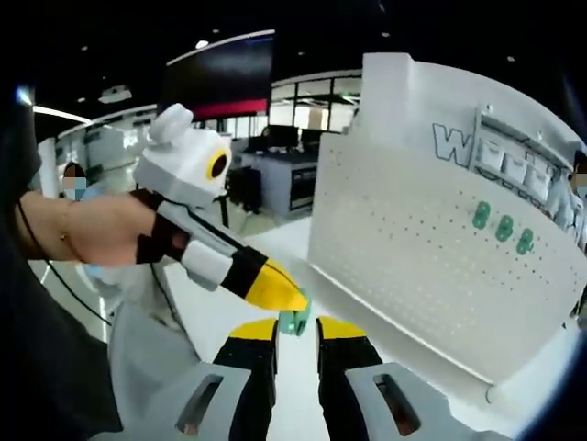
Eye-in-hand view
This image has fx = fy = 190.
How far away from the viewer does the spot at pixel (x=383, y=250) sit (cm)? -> 37.6 cm
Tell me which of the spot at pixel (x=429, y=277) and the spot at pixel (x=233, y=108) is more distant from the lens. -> the spot at pixel (x=233, y=108)
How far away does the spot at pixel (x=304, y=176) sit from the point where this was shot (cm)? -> 242.6 cm
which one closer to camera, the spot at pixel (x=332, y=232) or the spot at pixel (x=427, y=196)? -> the spot at pixel (x=427, y=196)
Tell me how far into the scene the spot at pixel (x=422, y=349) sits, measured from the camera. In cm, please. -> 31.3 cm
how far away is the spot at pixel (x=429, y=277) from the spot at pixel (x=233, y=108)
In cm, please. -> 74.3 cm
